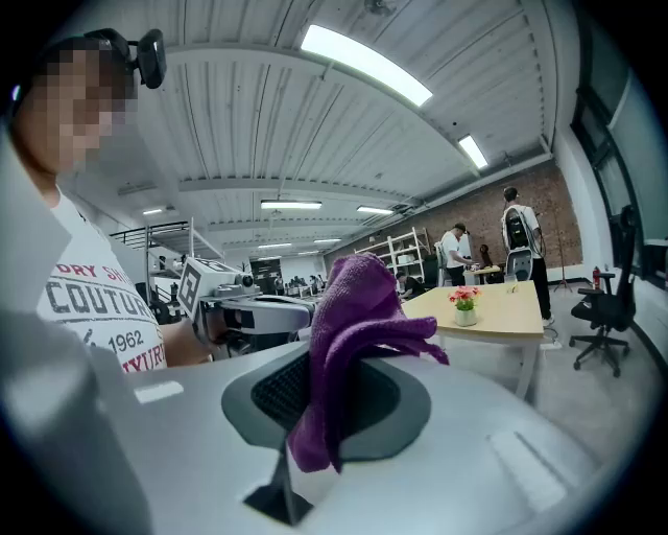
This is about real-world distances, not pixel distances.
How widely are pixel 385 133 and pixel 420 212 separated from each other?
11.427 ft

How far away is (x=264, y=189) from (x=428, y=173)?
11.464 feet

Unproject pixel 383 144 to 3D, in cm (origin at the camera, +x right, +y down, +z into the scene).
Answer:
(81.7, -188.3, 205.3)

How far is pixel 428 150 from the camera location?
2.186 meters

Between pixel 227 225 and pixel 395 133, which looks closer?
pixel 395 133

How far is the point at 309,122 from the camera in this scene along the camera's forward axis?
151.2 centimetres

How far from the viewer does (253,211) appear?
11.936 ft

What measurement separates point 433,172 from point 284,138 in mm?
3234

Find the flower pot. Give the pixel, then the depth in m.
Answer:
(466, 307), 0.637 m

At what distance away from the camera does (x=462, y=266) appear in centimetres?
221.9

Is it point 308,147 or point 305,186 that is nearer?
point 308,147

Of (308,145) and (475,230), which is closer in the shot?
(308,145)

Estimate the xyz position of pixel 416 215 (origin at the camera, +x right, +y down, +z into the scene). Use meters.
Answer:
(2.827, -1.634, 4.720)

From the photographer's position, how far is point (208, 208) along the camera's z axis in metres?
2.881

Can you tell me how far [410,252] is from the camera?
478.7cm

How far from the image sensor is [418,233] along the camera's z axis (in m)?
4.645

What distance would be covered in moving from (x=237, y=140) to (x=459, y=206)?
4988 millimetres

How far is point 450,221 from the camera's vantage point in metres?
3.708
